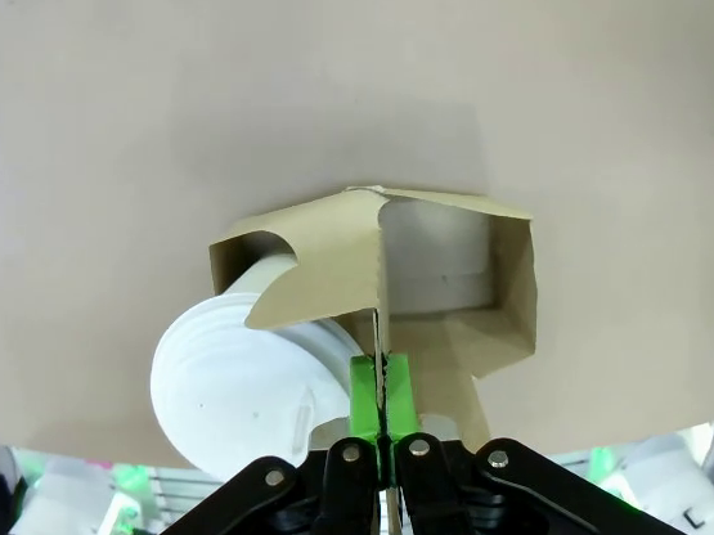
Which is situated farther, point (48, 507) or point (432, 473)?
point (48, 507)

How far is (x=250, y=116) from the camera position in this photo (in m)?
0.304

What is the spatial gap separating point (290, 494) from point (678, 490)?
0.597 metres

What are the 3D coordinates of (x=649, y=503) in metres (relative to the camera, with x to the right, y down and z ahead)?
(0.377, 0.302, 0.462)

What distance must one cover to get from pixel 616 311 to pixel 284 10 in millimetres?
344

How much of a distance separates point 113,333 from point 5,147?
18.6 centimetres

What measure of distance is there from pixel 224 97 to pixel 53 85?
14.8 cm

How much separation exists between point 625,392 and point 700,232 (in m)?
0.159

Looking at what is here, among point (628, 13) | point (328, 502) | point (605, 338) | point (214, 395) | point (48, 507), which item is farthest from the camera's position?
point (48, 507)

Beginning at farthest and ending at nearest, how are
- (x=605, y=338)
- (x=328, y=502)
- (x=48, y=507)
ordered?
(x=48, y=507) > (x=605, y=338) > (x=328, y=502)

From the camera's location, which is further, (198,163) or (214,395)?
(198,163)

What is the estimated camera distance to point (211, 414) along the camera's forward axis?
18.9cm

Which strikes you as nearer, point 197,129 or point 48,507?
point 197,129

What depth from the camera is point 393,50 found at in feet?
0.968

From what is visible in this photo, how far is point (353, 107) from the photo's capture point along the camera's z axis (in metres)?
0.305

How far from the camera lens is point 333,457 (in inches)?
3.89

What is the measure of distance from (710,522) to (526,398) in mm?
335

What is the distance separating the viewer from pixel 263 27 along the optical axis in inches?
11.39

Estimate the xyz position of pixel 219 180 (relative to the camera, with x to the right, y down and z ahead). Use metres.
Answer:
(-0.097, -0.061, 0.315)

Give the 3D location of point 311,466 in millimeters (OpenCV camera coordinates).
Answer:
(-10, 46, 101)

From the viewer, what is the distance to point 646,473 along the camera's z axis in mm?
496

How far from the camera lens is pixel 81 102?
297 millimetres

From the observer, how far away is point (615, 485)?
0.534 meters
